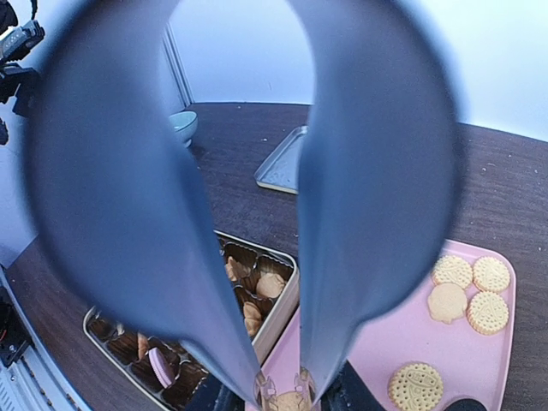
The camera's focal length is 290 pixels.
Which direction, right or left, would the round tan cookie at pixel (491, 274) travel in this view if relocated to the gripper's other side?
Answer:
Left
Suppose the image were accidentally flipped left-to-right. On which side of centre would the round tan cookie then be, left or right?
Answer:
Left
